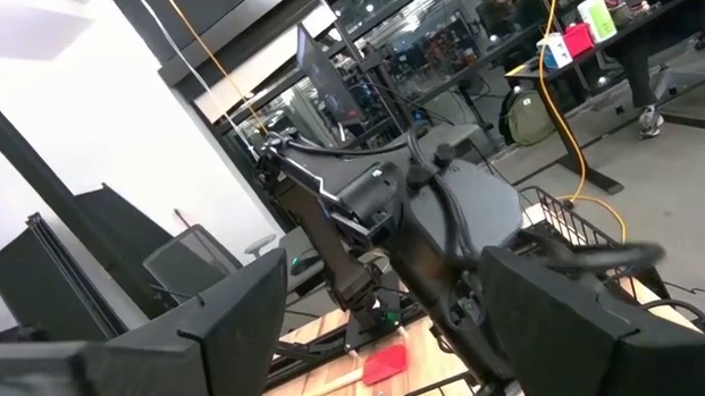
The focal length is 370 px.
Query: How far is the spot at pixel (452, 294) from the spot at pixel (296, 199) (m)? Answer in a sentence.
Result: As the crow flies, the spot at pixel (452, 294) to the spot at pixel (296, 199) is 0.32 metres.
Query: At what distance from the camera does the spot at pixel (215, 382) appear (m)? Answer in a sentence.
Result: Looking through the camera, the spot at pixel (215, 382) is about 0.06 metres away.
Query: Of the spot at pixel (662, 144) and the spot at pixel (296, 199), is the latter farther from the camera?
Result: nope
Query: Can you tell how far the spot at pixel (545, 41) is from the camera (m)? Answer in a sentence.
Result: The spot at pixel (545, 41) has a depth from the camera of 1.96 metres.
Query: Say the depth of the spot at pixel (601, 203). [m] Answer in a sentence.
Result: The camera sees the spot at pixel (601, 203) at a depth of 2.07 metres.
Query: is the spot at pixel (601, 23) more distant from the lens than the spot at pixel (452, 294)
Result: yep
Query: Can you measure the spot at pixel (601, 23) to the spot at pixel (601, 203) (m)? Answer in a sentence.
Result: A straight line from the spot at pixel (601, 23) to the spot at pixel (601, 203) would be 0.98 metres long.
